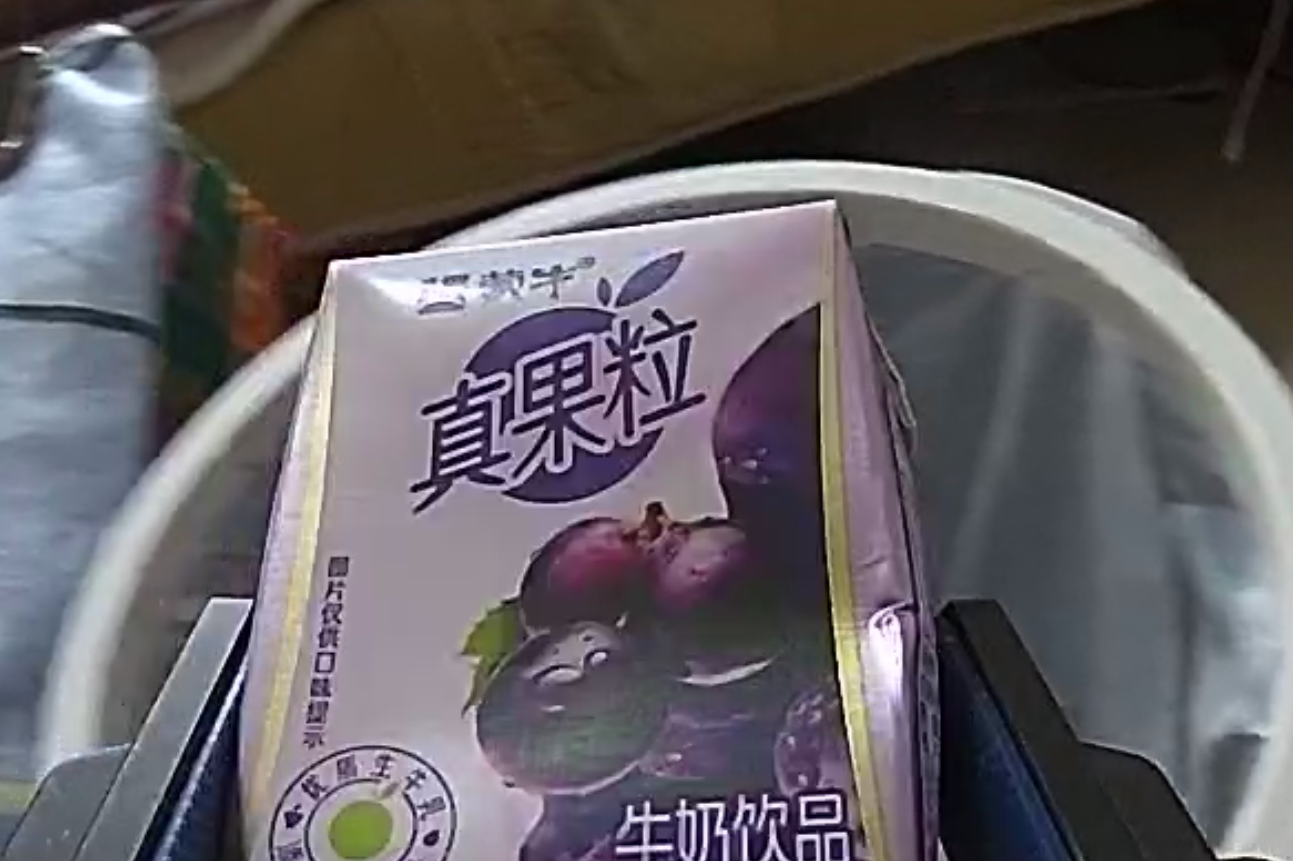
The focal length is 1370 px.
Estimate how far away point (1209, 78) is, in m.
1.006
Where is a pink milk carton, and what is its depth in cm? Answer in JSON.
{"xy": [591, 751], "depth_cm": 9.3}
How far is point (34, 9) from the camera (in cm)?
75.4
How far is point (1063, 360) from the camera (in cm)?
27.8
